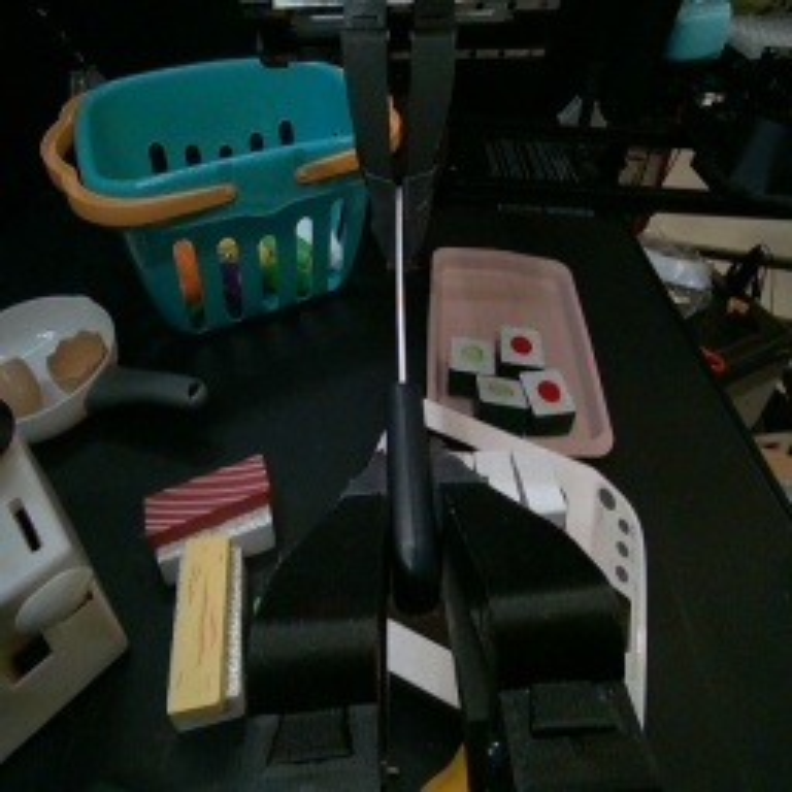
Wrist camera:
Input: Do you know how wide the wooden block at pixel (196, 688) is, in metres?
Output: 0.026 m.
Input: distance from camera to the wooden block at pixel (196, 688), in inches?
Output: 8.7 in.
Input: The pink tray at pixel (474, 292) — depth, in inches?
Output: 18.0 in.
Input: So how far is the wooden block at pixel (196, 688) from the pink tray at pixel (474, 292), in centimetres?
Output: 33.7 cm.
